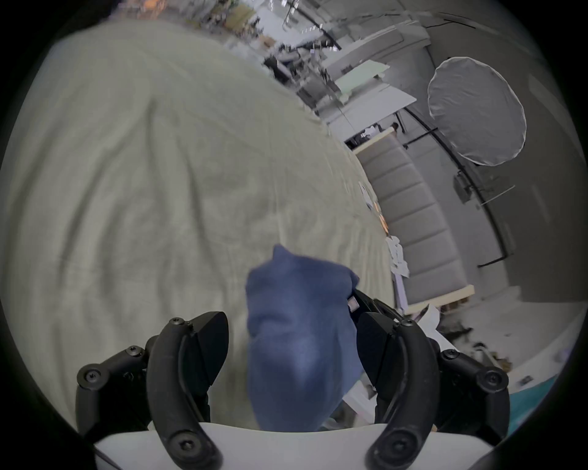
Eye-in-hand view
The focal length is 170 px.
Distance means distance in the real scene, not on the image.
Q1. Estimate the distance that separates the spot at column 326, row 129 and the spot at column 218, row 157.
A1. 33.5 inches.

Q2. Depth-wise, the spot at column 179, row 209 or the spot at column 326, row 129: which comes first?
A2. The spot at column 179, row 209.

Q3. Taking depth into account, what's the distance between the spot at column 174, row 177 and the spot at column 380, row 308?
A3. 12.6 inches.

Q4. Please give distance of the spot at column 179, row 209 from the spot at column 416, row 334.
A4. 7.5 inches.

Q5. Which is farther away in this picture, the spot at column 416, row 334 or the spot at column 218, row 157?
A5. The spot at column 218, row 157.

Q6. What distance separates the spot at column 174, row 177 from the camera?
A6. 5.5 inches.

